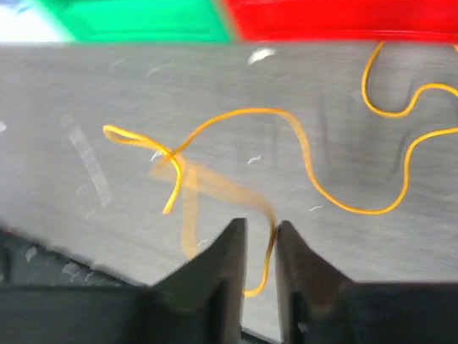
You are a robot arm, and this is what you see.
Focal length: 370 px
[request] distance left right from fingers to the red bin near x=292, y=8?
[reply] 1.5 cm to the right.
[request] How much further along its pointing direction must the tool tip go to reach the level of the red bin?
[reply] 7.8 cm.
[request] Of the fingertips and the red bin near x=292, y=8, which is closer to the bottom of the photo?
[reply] The fingertips.
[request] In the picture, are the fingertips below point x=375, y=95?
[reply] Yes.
